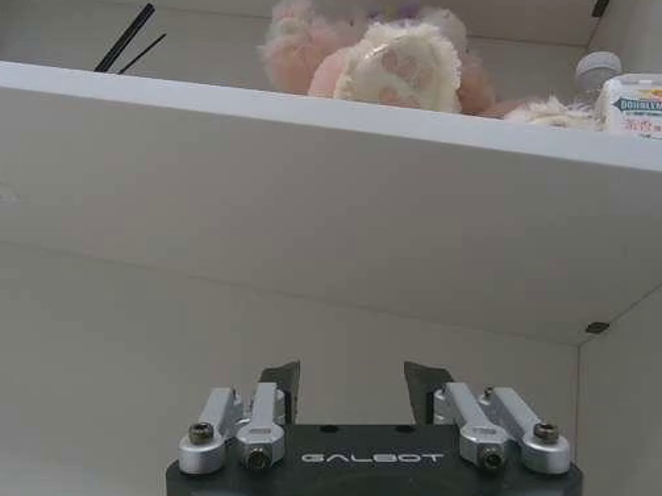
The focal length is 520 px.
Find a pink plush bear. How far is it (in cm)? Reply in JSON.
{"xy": [412, 61], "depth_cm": 25.1}
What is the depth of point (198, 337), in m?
0.437
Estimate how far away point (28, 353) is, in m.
0.445
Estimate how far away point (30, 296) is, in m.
0.467
